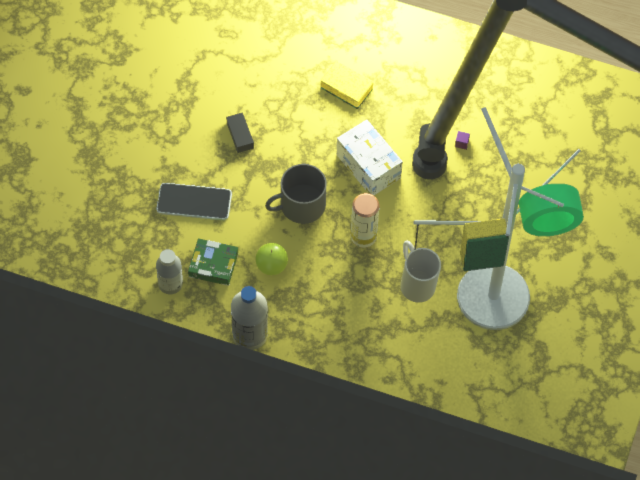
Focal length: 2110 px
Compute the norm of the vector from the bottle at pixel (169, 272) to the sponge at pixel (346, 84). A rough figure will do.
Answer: 0.6 m.
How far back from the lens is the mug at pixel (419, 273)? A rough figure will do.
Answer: 4.0 m.
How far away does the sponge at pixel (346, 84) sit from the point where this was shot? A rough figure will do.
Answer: 4.4 m.
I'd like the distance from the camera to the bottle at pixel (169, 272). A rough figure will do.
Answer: 4.1 m.
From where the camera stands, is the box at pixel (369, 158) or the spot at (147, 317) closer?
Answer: The spot at (147, 317).
